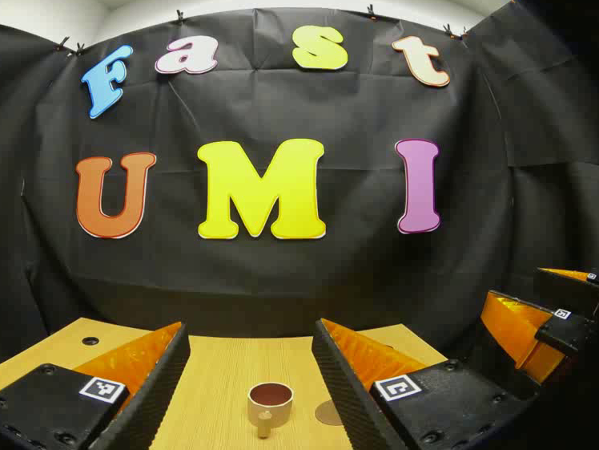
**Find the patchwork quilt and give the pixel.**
The camera can't see the patchwork quilt from here.

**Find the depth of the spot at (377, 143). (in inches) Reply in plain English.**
Looking through the camera, the spot at (377, 143) is about 30.2 inches away.

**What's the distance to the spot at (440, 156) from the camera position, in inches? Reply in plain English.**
The z-distance from the camera to the spot at (440, 156) is 29.4 inches.

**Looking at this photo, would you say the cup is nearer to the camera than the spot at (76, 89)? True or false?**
true

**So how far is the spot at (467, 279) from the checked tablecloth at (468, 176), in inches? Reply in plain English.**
There isn't a checked tablecloth in this view.

